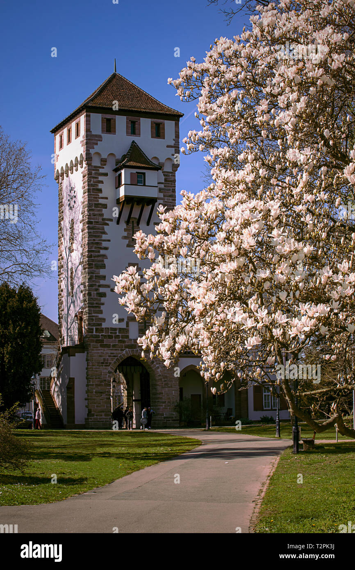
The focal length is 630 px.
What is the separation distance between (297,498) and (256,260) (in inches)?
223

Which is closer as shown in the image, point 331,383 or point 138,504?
point 138,504

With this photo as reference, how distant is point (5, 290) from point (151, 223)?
943cm

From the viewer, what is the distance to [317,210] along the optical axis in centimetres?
990

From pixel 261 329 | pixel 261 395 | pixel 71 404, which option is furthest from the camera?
pixel 261 395

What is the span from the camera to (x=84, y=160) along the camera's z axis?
37.8 metres

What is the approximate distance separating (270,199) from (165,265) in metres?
2.04

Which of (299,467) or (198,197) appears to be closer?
(198,197)

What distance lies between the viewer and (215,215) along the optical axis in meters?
10.0

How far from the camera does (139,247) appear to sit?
1016 cm

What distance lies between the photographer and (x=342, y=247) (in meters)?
9.13

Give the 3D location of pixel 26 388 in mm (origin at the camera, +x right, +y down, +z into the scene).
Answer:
(-8432, 5771, 35438)

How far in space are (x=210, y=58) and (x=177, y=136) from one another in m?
28.8

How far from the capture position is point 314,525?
9.92 m

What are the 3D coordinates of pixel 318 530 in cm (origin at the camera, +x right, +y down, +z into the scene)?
(214, 371, 960)

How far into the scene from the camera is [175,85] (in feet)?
42.4

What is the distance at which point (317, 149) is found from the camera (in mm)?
11094

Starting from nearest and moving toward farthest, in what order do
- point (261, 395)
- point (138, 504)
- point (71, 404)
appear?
1. point (138, 504)
2. point (71, 404)
3. point (261, 395)

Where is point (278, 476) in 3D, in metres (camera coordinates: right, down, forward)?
(2.52, 4.76, 15.76)

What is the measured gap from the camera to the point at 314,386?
24.1 m

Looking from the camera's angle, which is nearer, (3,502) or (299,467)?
(3,502)
